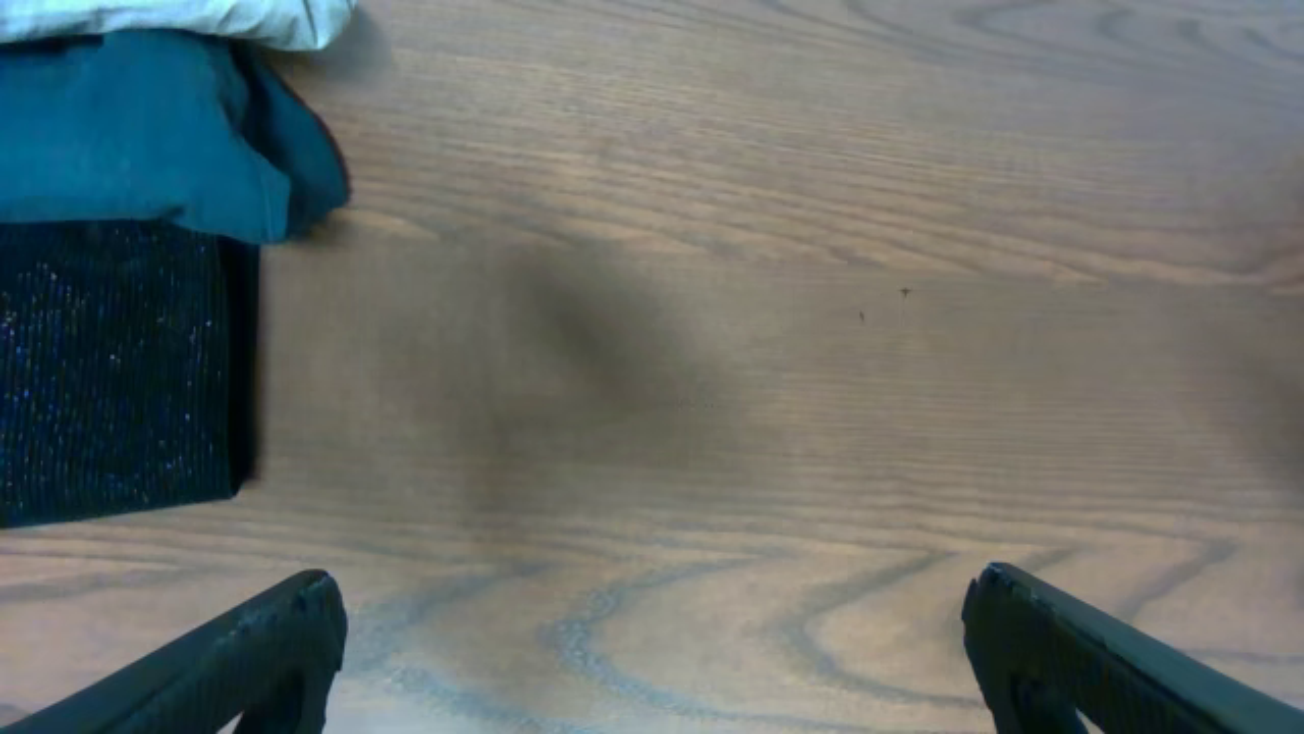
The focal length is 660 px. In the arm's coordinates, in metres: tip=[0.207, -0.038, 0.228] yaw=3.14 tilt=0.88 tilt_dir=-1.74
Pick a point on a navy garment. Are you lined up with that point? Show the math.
Navy garment: pixel (155, 129)
Where the gripper would land if it went straight down: (551, 637)
Offset right in the picture ~ -0.171 m
Offset up in the picture ~ 0.177 m
Picture right, in the arm's axes = (cos(yaw), sin(yaw)) = (cos(3.14), sin(3.14)) = (-1.000, 0.002)
Picture up, in the arm's axes = (-sin(yaw), cos(yaw)) = (-0.002, -1.000)
Move = offset right * picture right + offset up * picture up = -0.171 * (-1.000, 0.002) + 0.177 * (-0.002, -1.000) = (0.171, -0.177) m
New position = tip + move = (0.207, -0.038) + (0.171, -0.177) = (0.378, -0.215) m
Length of the move = sqrt(0.171**2 + (-0.177)**2) = 0.246 m
Lined up (within 0.02 m)? 0.246 >= 0.02, so no
